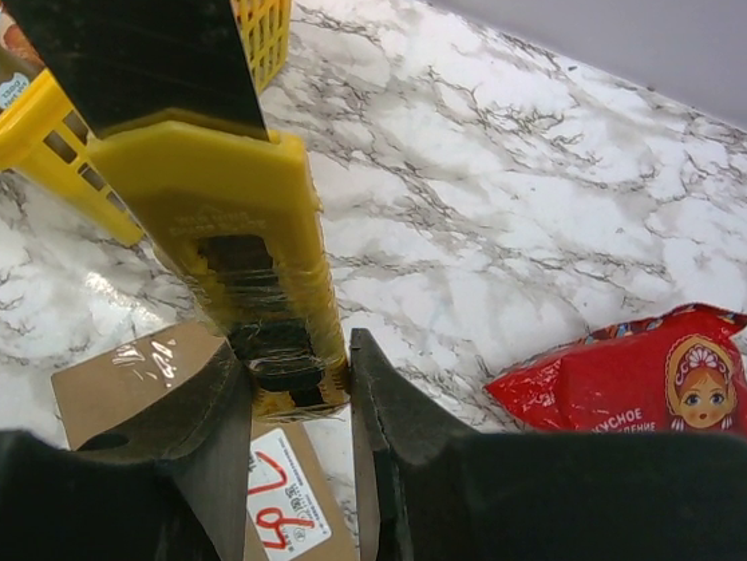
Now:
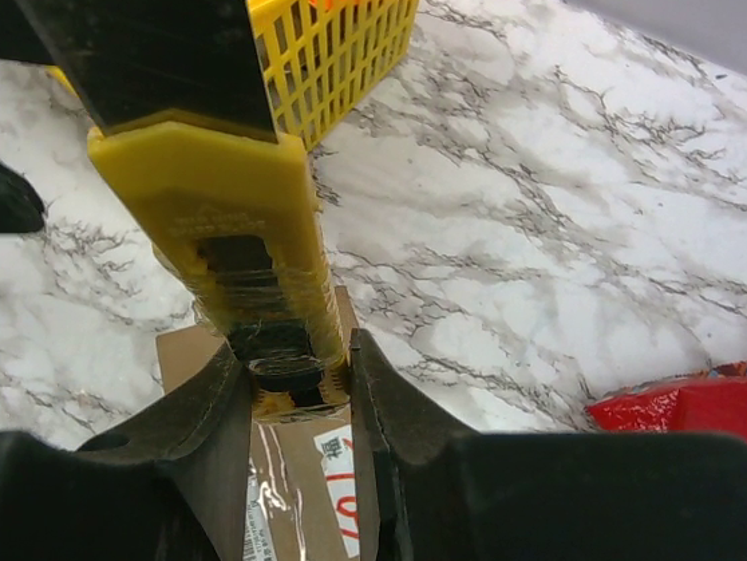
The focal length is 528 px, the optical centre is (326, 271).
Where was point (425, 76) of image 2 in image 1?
[306, 83]
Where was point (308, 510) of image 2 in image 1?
hidden
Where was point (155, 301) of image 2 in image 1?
[52, 337]
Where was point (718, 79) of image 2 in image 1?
[570, 71]
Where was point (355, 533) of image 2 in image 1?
[279, 543]
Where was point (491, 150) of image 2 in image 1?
[377, 151]
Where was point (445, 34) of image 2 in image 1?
[322, 40]
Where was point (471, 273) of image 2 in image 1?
[369, 271]
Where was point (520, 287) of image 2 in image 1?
[415, 279]
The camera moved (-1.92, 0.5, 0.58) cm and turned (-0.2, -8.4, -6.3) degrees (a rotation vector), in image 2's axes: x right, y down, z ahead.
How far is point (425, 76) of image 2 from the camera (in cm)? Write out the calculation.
In image 1: (306, 83)
Lens distortion: small
With the camera's turn undone = (306, 83) rotated by (0.2, 8.4, 6.3) degrees = (405, 83)
Disparity in x = 405 - 425 = -20 px
Pixels from centre = 405 - 326 = 79 px
Depth = (focal length · move right - pixels from centre · move ahead) / disparity = (528 · (-1.92) - 79 · 0.58) / (-20) = (-1013.76 - 45.82) / (-20) = -1059.58 / (-20) = 53.0 cm
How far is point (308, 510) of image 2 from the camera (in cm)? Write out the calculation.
In image 1: hidden, so can't triangulate
Depth ≈ 33.3 cm
